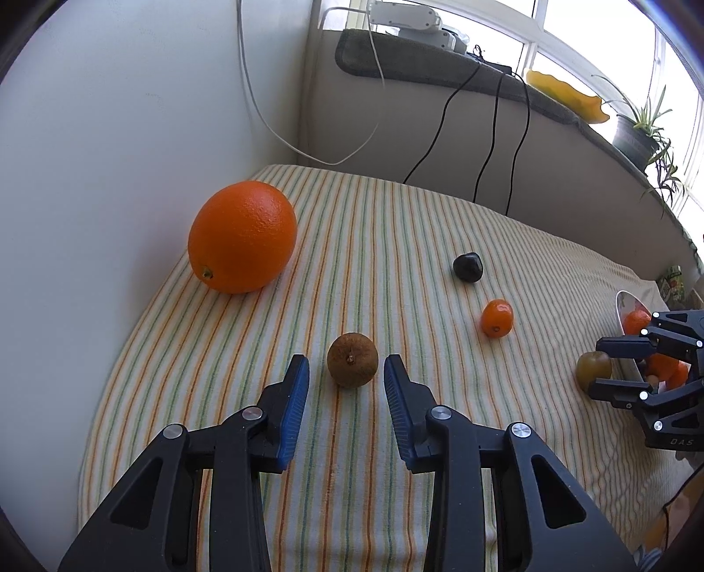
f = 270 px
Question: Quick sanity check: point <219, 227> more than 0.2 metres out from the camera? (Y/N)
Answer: N

